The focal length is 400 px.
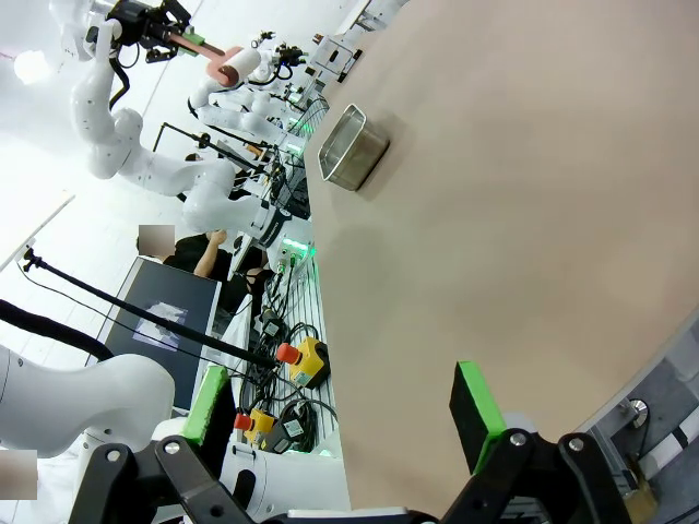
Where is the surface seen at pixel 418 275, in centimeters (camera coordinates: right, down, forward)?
(7.0, 0.6, 39.7)

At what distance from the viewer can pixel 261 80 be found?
196.9cm

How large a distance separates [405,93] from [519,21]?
0.27 meters

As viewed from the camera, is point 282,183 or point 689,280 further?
point 282,183

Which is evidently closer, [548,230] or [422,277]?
[548,230]

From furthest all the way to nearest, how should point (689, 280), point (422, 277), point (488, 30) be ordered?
point (488, 30), point (422, 277), point (689, 280)

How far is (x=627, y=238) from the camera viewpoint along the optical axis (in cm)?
20.8

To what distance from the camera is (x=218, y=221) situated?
1.10m

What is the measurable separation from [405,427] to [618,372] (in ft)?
0.61

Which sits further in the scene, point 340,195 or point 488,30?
point 340,195

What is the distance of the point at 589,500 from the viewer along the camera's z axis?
6.9 centimetres

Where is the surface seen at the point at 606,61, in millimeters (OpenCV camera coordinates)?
(229, -185, 266)

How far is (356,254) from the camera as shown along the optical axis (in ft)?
1.80

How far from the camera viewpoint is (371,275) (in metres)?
0.48

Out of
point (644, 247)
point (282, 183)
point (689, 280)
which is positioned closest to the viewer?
point (689, 280)

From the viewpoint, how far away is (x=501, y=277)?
29.6 cm

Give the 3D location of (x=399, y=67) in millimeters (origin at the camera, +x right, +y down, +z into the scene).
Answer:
(105, -429, 762)

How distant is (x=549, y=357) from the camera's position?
0.23 meters

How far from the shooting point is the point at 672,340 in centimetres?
15.8

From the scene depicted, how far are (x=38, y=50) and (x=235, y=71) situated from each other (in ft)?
14.32

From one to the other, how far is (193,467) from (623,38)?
42.0 cm

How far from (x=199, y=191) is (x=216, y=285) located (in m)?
0.55

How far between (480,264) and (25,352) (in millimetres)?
3397
